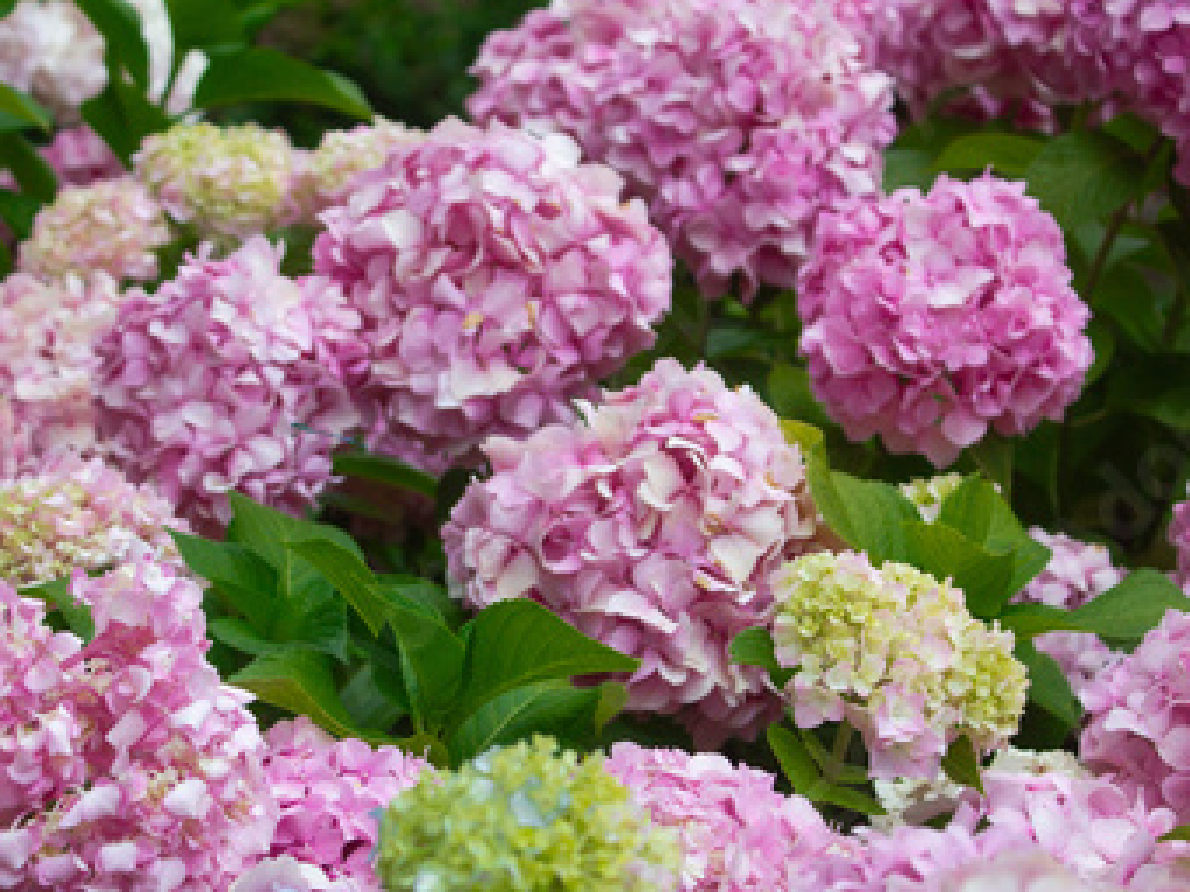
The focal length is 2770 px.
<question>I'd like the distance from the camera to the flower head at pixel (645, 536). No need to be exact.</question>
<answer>~4 feet</answer>
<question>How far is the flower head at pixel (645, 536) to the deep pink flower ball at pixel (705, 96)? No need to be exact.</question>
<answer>~1 foot</answer>
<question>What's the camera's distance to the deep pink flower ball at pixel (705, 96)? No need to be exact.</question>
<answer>~5 feet</answer>
